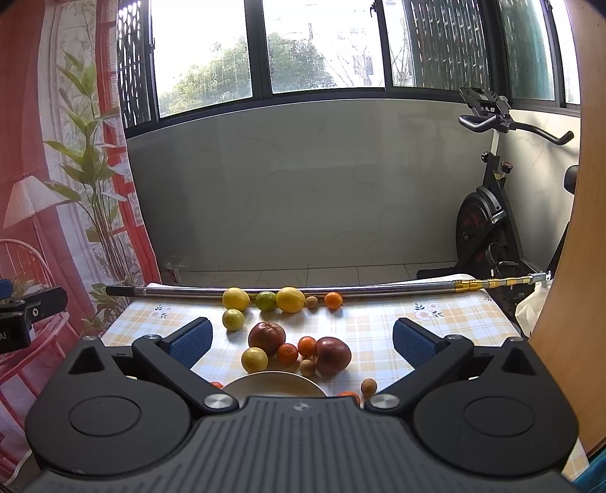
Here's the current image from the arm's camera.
Is the spot at (395, 173) located more distant from the camera compared to the spot at (523, 305)? Format: JSON
=> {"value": true}
Is the spot at (311, 199) located more distant from the camera compared to the spot at (463, 234)? Format: JSON
=> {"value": true}
For this image, determine the depth of the spot at (386, 189). Give it in m. Format: JSON
=> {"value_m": 1.51}
Estimate the distance from the camera to the spot at (376, 203). Give it in m. Format: JSON
=> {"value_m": 1.55}
Give the depth of the spot at (154, 123) relative to the camera. Give it in m. Format: JSON
=> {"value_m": 1.57}
Distance, the spot at (463, 234) to the spot at (523, 305) in m? Format: JSON
=> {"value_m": 0.79}
